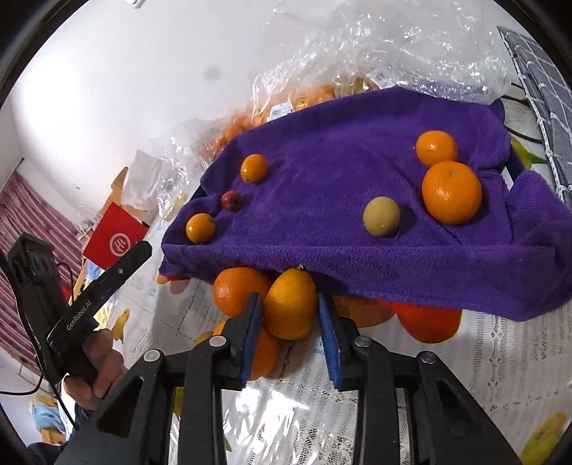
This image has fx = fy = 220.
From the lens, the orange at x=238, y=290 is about 0.129 meters away.
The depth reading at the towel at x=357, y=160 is 0.185 meters.
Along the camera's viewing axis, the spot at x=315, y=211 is 0.176 meters out.
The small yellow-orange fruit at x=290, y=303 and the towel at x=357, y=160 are 0.144 meters apart.
